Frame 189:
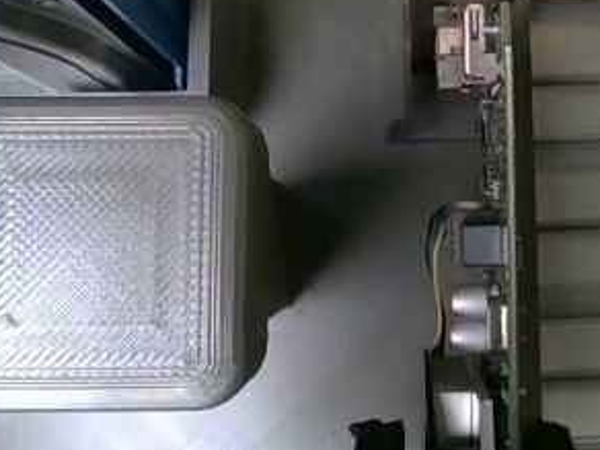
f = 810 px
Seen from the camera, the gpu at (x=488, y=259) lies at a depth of 0.136 m.
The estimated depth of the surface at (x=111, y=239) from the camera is 0.074 m.
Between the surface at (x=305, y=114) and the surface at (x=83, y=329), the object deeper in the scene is the surface at (x=305, y=114).
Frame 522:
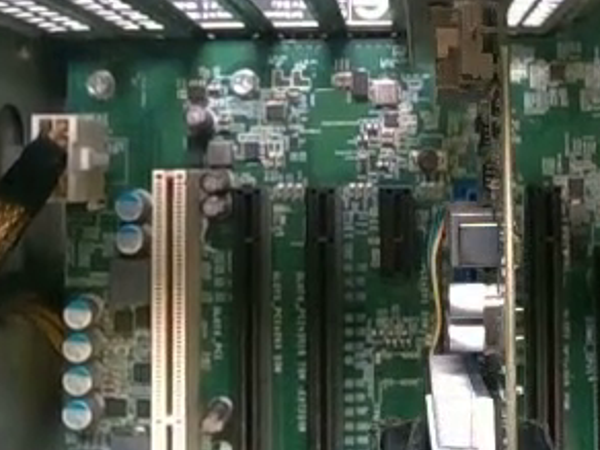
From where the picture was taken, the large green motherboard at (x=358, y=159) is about 0.231 m away.
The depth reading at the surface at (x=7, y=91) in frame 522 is 0.225 m.
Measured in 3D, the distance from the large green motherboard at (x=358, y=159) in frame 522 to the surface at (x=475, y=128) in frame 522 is 0.035 m.
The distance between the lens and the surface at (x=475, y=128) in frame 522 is 0.224 m.
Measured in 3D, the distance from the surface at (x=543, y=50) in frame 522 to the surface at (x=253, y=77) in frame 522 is 0.084 m.
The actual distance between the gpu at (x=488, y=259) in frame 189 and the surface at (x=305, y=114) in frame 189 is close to 0.092 m.
